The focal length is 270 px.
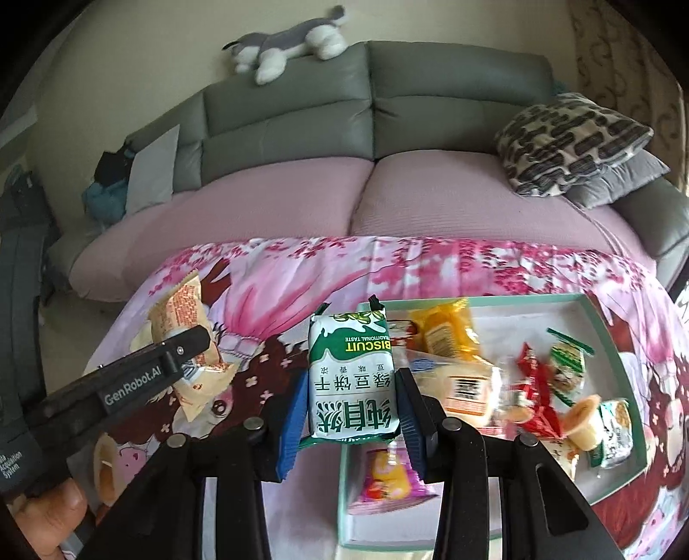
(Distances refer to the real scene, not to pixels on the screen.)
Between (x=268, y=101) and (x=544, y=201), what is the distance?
1.038 m

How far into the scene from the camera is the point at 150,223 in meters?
0.778

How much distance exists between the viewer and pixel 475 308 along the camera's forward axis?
26.8 cm

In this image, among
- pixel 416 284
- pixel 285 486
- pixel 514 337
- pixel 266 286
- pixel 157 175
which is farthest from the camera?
pixel 157 175

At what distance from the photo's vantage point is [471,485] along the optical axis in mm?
48

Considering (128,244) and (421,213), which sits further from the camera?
(128,244)

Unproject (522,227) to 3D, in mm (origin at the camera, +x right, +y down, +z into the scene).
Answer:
(309, -137, 385)

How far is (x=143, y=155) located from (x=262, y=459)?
1.575m

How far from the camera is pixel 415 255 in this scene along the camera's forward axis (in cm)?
36.8

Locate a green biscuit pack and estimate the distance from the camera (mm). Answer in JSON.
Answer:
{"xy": [351, 379], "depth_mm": 111}

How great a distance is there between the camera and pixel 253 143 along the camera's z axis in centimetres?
86.6

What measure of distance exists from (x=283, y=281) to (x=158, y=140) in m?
1.294

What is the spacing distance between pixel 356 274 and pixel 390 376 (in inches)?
9.88

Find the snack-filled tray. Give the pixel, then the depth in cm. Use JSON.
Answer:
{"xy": [528, 327], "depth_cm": 25.2}

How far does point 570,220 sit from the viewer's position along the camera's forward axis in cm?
37.7

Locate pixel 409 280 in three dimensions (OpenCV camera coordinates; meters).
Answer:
(0.076, -0.030, 0.330)

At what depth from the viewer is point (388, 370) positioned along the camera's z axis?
0.114 metres

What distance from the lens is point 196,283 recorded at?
18.6 centimetres

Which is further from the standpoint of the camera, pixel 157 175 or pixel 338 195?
pixel 157 175
